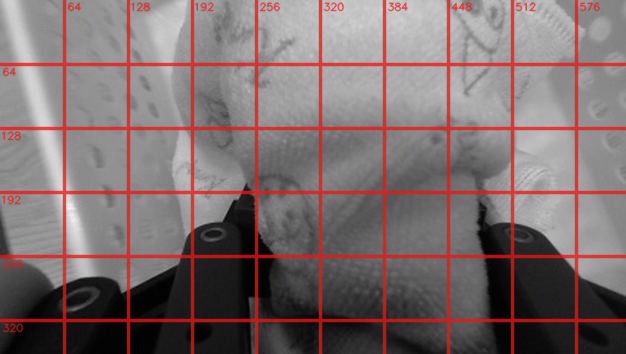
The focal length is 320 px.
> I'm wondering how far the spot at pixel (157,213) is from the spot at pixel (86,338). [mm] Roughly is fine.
94 mm
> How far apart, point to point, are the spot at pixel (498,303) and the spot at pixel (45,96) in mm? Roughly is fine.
143 mm
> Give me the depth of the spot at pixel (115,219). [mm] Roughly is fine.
115 mm
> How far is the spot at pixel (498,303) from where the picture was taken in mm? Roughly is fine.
66 mm
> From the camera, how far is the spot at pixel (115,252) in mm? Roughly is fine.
110 mm
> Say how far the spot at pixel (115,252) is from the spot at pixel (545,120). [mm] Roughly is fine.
199 mm
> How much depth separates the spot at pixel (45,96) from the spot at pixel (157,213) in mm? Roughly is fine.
34 mm
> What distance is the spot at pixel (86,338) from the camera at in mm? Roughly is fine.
51 mm
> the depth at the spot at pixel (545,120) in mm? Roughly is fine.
159 mm
